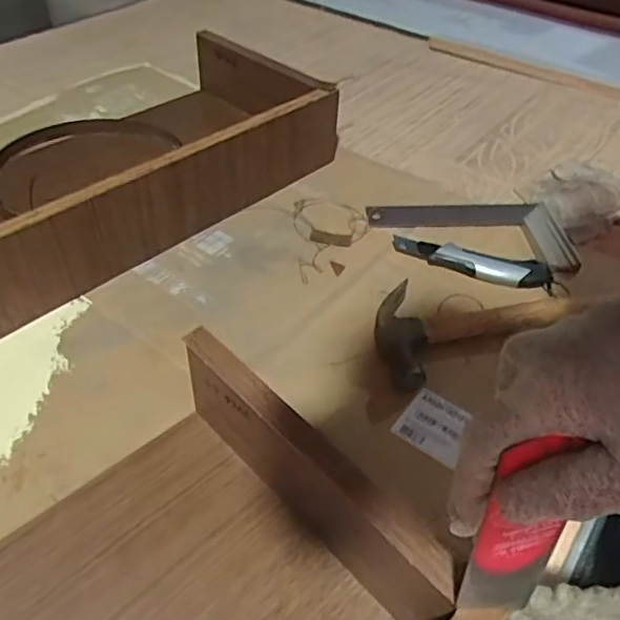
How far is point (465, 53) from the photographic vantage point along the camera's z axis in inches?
47.21

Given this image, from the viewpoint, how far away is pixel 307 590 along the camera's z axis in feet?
1.389

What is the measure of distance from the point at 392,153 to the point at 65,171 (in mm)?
481

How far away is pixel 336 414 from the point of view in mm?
566

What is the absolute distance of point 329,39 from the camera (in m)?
1.235

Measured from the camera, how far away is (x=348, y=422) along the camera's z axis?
0.561 m

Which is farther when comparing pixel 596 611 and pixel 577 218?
pixel 577 218

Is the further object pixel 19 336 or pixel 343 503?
pixel 19 336

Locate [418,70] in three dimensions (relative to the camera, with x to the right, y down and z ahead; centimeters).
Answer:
(20.9, -45.9, 112.4)

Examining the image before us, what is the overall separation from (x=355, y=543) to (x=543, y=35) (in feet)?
4.365

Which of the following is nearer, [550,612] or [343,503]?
[550,612]

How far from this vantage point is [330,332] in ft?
2.074

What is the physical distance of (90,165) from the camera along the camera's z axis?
0.821 metres

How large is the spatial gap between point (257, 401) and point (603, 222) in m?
0.593

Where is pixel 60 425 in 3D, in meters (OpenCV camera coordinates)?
(-0.228, 0.105, 0.535)

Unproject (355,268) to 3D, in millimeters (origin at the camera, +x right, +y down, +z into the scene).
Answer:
(55, -50, 708)

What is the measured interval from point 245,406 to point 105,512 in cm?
14.0

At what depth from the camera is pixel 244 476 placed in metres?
0.487

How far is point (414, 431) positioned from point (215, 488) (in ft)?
0.628

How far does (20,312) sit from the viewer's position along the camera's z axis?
605 mm

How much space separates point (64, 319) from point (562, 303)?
54.3cm

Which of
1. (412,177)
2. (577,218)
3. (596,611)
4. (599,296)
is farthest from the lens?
(412,177)

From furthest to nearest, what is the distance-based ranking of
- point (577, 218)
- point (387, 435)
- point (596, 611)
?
point (577, 218) > point (387, 435) > point (596, 611)
